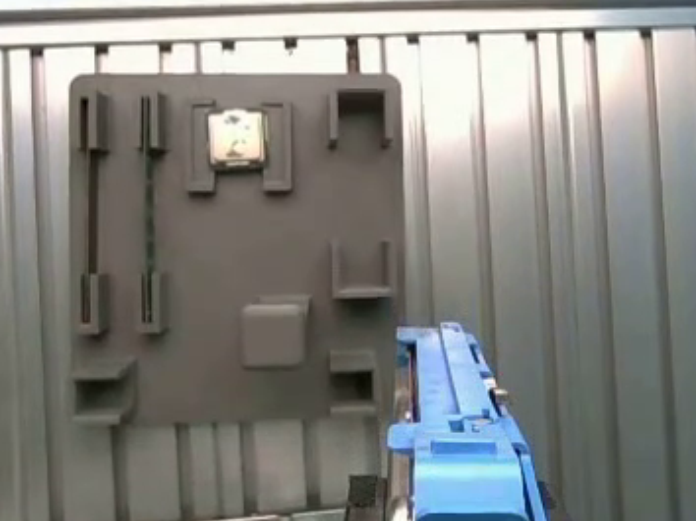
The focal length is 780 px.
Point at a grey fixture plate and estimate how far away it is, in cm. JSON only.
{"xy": [236, 248], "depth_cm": 48.5}
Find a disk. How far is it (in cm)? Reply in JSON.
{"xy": [461, 484], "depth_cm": 11.5}
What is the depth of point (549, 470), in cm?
50.9
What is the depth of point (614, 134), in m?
0.52
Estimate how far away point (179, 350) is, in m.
0.48
